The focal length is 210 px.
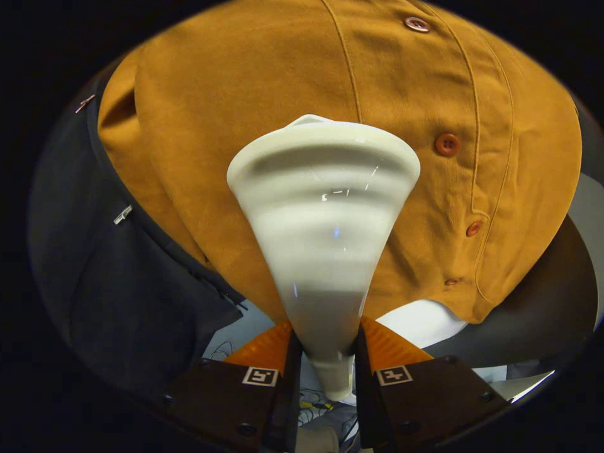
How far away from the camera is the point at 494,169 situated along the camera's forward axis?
8.5 cm

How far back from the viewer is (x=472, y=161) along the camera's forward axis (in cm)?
8.7

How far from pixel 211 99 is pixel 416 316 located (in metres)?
0.297

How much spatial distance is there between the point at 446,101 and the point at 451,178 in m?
0.056

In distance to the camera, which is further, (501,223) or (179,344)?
(179,344)

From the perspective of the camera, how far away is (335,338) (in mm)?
102

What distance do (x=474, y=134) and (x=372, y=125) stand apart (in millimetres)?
63

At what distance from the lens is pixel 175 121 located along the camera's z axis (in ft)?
0.299

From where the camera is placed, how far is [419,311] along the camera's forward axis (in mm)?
189

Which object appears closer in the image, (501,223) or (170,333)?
(501,223)

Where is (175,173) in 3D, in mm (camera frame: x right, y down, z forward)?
(-87, -41, 117)

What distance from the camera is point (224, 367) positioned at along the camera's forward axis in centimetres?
6.4

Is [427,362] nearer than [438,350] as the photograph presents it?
Yes

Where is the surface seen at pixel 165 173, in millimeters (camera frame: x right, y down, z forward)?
(-96, -43, 116)

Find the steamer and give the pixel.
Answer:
[324, 214]

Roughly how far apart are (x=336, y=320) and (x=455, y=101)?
0.510 ft

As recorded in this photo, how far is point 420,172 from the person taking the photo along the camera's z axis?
102mm

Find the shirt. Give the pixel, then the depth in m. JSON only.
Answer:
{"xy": [224, 107], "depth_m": 0.091}

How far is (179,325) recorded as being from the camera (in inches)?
29.93
